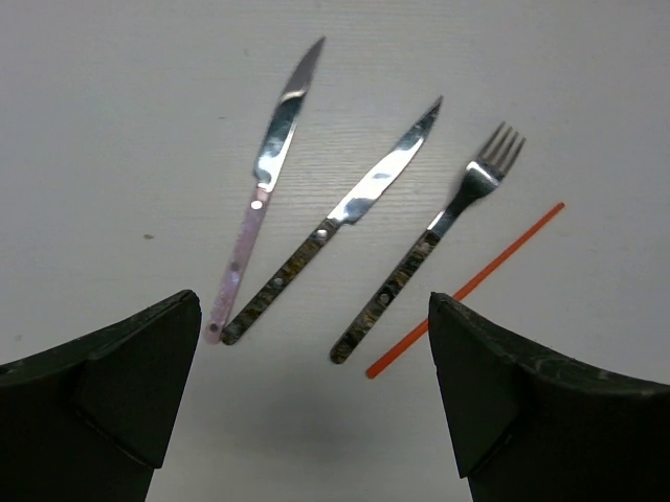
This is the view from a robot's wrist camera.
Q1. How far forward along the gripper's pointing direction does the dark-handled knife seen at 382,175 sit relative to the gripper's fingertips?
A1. Roughly 0.150 m.

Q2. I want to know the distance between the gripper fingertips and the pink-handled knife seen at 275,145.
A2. 0.178 m.

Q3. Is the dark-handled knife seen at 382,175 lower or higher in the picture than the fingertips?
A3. In the picture, the dark-handled knife seen at 382,175 appears higher than the fingertips.

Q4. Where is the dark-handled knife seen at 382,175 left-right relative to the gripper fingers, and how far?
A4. 0.044 m right or so.

